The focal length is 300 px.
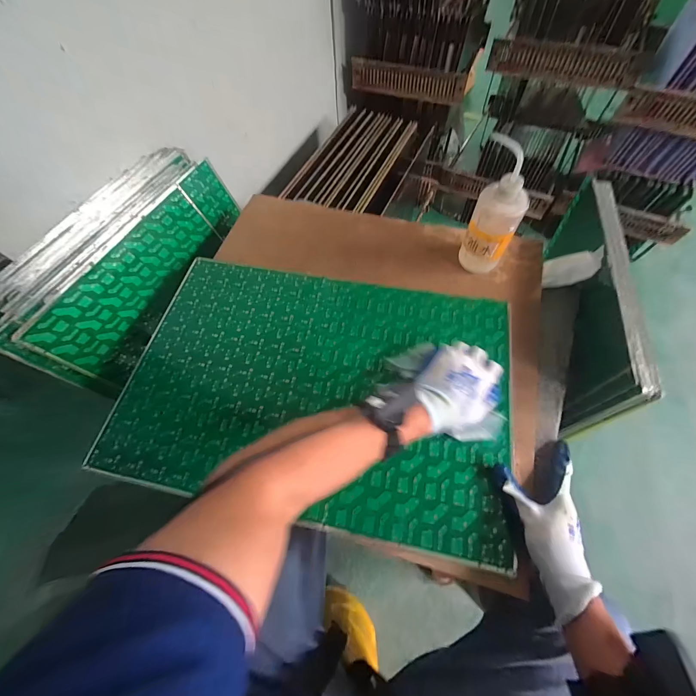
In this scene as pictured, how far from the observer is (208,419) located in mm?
464

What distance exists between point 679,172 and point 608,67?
0.398 metres

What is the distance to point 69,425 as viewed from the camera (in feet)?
3.146

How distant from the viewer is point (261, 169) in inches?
38.23

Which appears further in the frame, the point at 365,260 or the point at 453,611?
the point at 453,611

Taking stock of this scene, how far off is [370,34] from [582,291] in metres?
1.104

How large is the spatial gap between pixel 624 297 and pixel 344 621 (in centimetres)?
77.4

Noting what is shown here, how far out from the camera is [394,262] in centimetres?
58.9

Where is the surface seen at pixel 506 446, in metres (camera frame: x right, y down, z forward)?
(0.231, 0.143, 0.432)

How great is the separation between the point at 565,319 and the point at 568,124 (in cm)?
94.0

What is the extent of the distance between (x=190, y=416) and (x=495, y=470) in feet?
1.509

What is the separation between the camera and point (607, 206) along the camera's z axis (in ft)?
1.710

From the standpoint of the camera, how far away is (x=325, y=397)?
467 mm

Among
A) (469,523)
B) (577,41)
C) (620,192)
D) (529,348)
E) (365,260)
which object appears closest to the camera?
(469,523)

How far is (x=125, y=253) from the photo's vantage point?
574 mm

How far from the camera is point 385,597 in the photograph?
2.527ft

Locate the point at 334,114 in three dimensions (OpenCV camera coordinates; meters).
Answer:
(-0.052, -0.934, 1.187)

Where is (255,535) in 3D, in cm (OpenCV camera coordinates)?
(-7.0, 14.1, 22.4)

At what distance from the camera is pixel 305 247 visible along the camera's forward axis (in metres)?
0.615

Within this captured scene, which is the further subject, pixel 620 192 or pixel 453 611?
pixel 620 192

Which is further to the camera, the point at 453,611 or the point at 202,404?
the point at 453,611

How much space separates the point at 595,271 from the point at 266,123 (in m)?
0.966

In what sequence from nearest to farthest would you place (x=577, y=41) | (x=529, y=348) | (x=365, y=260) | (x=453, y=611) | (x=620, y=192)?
(x=529, y=348), (x=365, y=260), (x=453, y=611), (x=577, y=41), (x=620, y=192)
